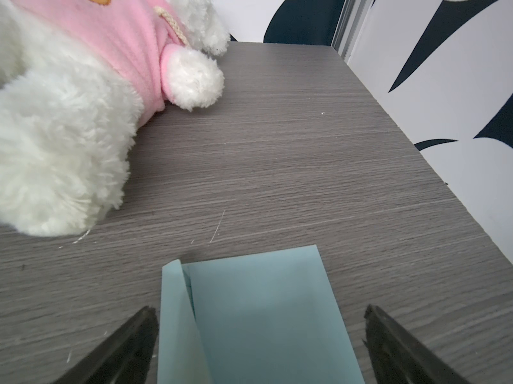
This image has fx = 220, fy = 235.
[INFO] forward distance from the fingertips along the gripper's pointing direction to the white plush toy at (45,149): 3.4 centimetres
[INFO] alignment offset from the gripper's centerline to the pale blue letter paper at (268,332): Right by 0.1 centimetres / down by 3.7 centimetres
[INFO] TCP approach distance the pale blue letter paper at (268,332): 1.7 centimetres
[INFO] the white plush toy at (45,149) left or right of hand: Left
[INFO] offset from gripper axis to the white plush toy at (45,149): Left by 10.3 centimetres / up by 6.1 centimetres
